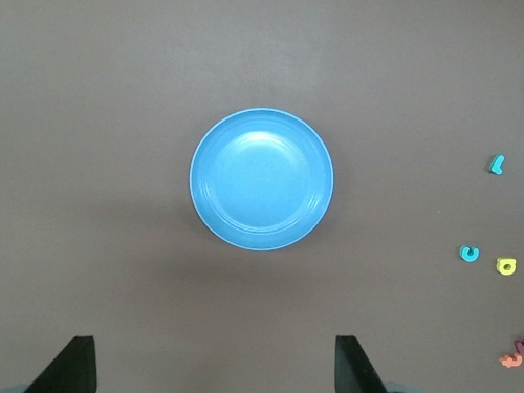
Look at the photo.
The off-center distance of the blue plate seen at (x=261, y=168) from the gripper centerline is 37 mm right.
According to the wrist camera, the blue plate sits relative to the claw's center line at 58 mm up.
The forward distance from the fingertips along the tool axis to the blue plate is 416 mm.
